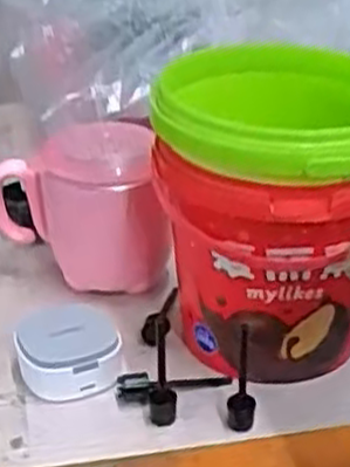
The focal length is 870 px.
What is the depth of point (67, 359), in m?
0.46
